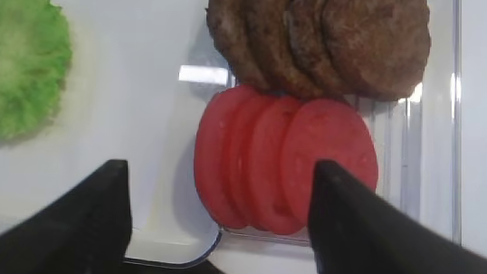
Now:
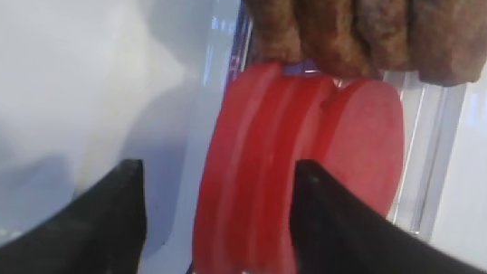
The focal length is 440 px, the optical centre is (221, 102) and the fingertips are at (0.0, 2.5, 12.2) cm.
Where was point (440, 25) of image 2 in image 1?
[345, 54]
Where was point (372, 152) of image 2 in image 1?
[335, 143]
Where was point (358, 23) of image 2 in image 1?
[296, 60]
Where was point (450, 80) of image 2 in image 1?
[377, 92]
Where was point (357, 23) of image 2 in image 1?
[295, 60]
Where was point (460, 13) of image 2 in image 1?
[357, 45]
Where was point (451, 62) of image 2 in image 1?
[362, 76]
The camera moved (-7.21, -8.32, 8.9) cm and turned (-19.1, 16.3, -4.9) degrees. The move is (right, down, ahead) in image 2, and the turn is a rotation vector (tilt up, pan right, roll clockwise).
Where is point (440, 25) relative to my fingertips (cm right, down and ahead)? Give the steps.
Match in image 1: (345, 54)
Lens distortion: small
Corrected for the turn = (345, 54) rotated by (19.1, -16.3, 4.9) degrees = (231, -95)
Disparity in x = 231 − 440 = -209 px
Pixels from centre = 231 − 221 = 10 px
Depth = (focal length × move right − pixels from centre × move ahead) / disparity = (440 × (-7.21) − 10 × 8.9) / (-209) = (-3172.4 − 89) / (-209) = -3261.4 / (-209) = 15.6 cm
Right of the camera = (x − centre x) × depth / focal length = (440 − 221) × 15.6 / 440 = 7.8 cm
Down from the camera = (y − centre y) × depth / focal length = (25 − 102) × 15.6 / 440 = -2.7 cm
Offset = (right, down, depth) − fingertips = (7.8, -2.7, 15.6) − (0.0, 2.5, 12.2) = (7.8, -5.2, 3.4) cm
If I closed now, would that point be between the fingertips? no
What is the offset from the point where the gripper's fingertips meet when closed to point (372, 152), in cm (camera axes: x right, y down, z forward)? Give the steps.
Match in image 1: (335, 143)
Lens distortion: small
Corrected for the turn = (335, 143) rotated by (19.1, -16.3, 4.9) degrees = (210, -1)
Disparity in x = 210 − 372 = -162 px
Pixels from centre = 210 − 221 = -11 px
Depth = (focal length × move right − pixels from centre × move ahead) / disparity = (440 × (-7.21) − (-11) × 8.9) / (-162) = (-3172.4 − (-97.9)) / (-162) = -3074.5 / (-162) = 19.0 cm
Right of the camera = (x − centre x) × depth / focal length = (372 − 221) × 19.0 / 440 = 6.5 cm
Down from the camera = (y − centre y) × depth / focal length = (152 − 102) × 19.0 / 440 = 2.2 cm
Offset = (right, down, depth) − fingertips = (6.5, 2.2, 19.0) − (0.0, 2.5, 12.2) = (6.5, -0.3, 6.8) cm
If I closed now, would that point be between the fingertips? no
